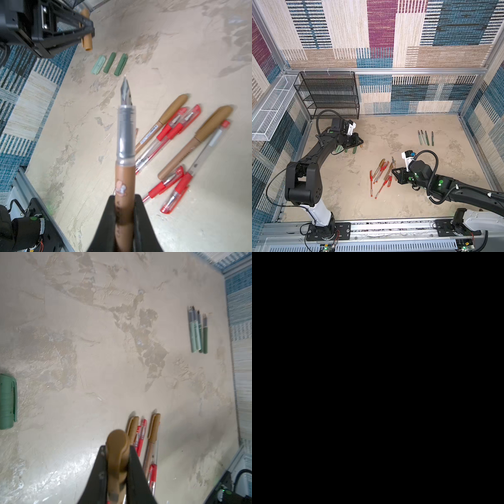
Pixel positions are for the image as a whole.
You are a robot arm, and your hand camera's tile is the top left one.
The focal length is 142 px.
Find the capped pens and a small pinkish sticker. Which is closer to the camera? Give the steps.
Capped pens: pixel (214, 122), depth ≈ 19.4 cm
Small pinkish sticker: pixel (120, 188), depth ≈ 7.7 cm
Depths: 7.7 < 19.4
Answer: small pinkish sticker
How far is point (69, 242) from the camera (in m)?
0.300
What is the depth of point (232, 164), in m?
0.178
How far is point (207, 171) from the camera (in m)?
0.192
